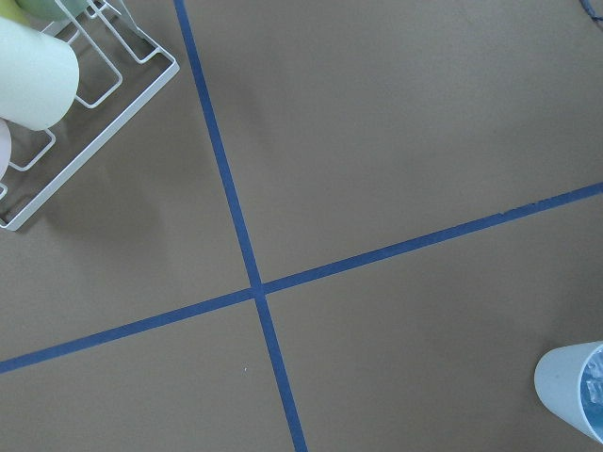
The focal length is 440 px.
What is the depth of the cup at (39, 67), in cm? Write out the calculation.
Real size: about 7.1 cm
Endpoints: (39, 32), (39, 129)
Size in pixels = 129 - 32 = 97 px
Depth = focal length * real size / size in pixels = 440 * 7.1 / 97 = 32.2 cm
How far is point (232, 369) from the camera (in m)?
0.38
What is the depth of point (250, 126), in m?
0.43
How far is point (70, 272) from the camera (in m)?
0.40
